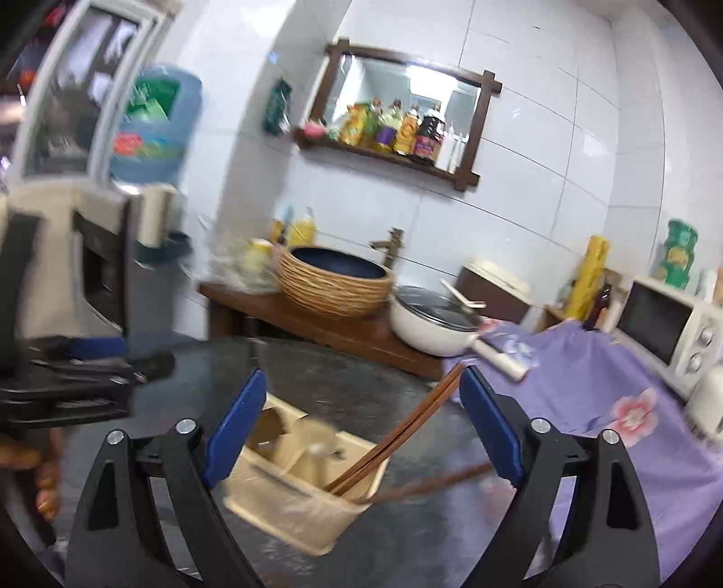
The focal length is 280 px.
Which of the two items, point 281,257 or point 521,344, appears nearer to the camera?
point 521,344

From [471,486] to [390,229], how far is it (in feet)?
3.083

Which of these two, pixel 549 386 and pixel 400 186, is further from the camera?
pixel 400 186

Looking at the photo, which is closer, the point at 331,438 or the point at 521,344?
the point at 331,438

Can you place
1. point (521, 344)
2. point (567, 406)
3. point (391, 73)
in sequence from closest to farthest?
point (567, 406), point (521, 344), point (391, 73)

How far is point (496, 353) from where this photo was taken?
65.6 centimetres

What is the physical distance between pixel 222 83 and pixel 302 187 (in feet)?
1.854

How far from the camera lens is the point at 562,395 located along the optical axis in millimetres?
578

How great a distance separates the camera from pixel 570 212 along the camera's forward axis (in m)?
0.926

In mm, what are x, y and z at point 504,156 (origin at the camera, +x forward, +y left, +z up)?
(930, -586, 553)

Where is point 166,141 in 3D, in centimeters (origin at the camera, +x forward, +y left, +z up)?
(59.6, 59.0, 45.7)

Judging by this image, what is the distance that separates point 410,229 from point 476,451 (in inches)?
33.56

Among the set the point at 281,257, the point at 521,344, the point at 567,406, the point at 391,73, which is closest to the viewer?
the point at 567,406

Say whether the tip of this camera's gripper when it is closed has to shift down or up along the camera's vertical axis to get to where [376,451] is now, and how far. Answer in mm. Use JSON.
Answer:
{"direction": "down", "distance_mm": 95}

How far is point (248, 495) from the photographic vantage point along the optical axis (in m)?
0.201

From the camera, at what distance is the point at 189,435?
0.064 m

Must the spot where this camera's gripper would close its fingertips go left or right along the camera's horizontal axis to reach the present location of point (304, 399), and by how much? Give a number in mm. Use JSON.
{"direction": "left", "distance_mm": 103}

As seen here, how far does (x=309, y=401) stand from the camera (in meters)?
0.465

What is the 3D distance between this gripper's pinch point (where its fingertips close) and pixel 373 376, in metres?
0.493

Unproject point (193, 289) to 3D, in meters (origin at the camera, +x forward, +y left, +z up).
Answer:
(0.857, 0.592, 0.011)

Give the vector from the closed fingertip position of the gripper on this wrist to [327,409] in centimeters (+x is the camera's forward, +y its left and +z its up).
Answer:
(33.0, 6.0, -17.0)

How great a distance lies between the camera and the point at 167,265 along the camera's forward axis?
2.585 ft

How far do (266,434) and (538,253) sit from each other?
1184 millimetres

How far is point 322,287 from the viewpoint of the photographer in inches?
29.19

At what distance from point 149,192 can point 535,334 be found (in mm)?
1335

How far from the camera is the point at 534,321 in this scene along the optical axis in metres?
1.075

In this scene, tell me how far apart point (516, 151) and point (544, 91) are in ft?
1.282
